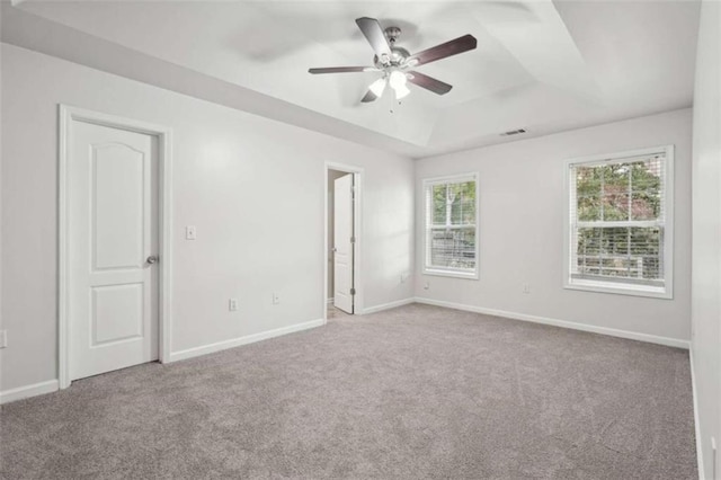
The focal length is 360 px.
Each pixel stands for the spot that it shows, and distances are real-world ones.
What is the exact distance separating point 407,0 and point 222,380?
329cm

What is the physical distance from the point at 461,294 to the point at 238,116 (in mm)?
3996

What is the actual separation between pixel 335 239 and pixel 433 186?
1870 millimetres

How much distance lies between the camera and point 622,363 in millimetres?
3348

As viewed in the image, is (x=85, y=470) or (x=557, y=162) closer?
(x=85, y=470)

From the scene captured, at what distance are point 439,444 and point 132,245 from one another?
2940 millimetres

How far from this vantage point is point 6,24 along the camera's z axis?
229 cm

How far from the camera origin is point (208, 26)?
2861 mm

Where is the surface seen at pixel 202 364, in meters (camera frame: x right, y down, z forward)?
(-1.44, 1.13, 3.31)

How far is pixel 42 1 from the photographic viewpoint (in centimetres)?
221

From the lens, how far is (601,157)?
4.32 metres

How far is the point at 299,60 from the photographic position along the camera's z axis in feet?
11.2

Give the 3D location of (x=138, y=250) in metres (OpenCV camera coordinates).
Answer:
(-1.99, 0.10, 3.26)

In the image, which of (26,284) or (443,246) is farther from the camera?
(443,246)

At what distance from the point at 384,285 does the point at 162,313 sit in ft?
10.6

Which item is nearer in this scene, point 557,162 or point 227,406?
point 227,406

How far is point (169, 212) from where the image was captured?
3.34 m

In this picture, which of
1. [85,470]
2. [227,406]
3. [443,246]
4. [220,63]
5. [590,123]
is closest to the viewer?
[85,470]

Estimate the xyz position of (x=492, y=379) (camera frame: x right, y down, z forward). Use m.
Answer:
(1.08, 1.14, 2.99)

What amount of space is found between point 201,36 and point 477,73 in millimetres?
2769

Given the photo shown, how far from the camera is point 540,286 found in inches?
190

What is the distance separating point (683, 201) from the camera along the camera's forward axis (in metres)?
3.79

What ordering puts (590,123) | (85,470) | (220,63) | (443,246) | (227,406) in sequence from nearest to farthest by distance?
(85,470) < (227,406) < (220,63) < (590,123) < (443,246)
